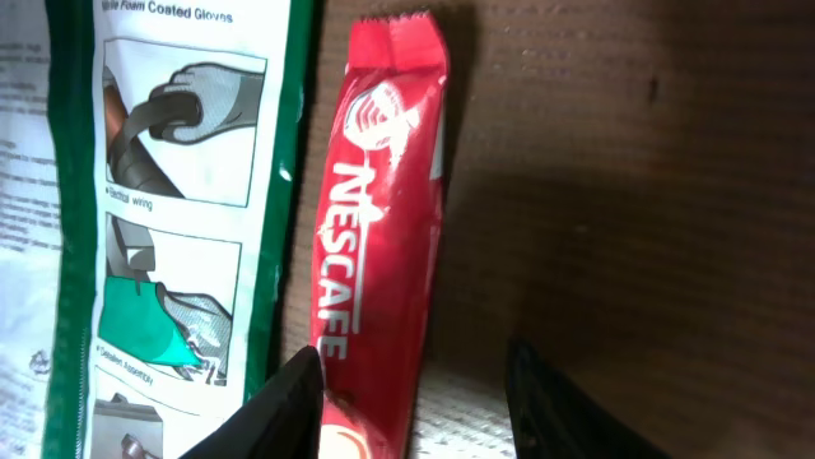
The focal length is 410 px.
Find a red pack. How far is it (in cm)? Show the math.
Pixel: (380, 196)
Edge pixels: (316, 229), (438, 244)
Size in the image = √((438 - 316)² + (244 - 229)²) = 123 px
Actual size ≈ 2.9 cm
Distance = focal length · actual size / size in the image = 410 · 2.9 / 123 = 9.7 cm
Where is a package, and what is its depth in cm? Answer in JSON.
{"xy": [176, 101], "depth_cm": 10.6}
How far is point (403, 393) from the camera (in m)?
0.099
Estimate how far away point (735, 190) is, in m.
0.080
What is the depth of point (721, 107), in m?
0.080
